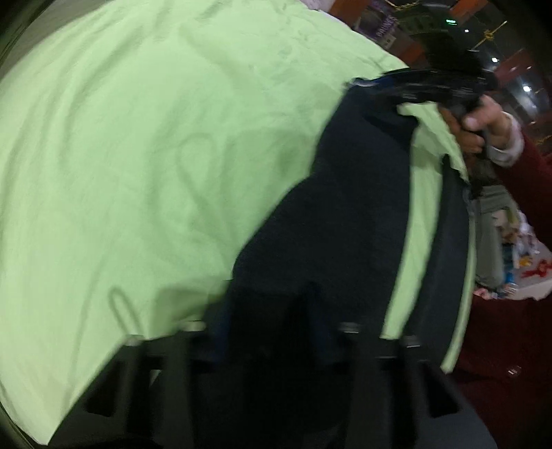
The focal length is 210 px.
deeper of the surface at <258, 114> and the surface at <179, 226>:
the surface at <258, 114>
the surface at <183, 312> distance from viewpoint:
13.3 centimetres
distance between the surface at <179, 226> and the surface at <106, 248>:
6.0 centimetres
